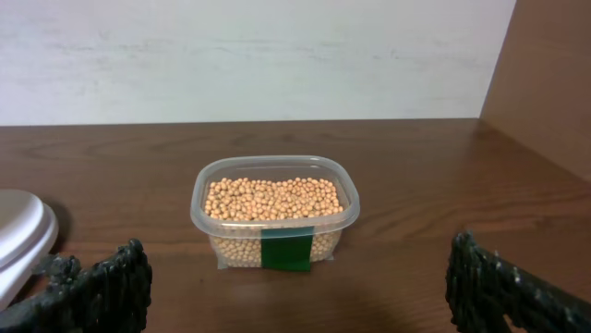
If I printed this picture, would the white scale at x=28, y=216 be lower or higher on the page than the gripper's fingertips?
Higher

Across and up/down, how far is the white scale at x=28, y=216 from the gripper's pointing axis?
Left: 26.5 cm and down: 9.9 cm

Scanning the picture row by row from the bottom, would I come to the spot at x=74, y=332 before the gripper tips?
Yes

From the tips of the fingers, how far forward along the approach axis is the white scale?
17.3 cm

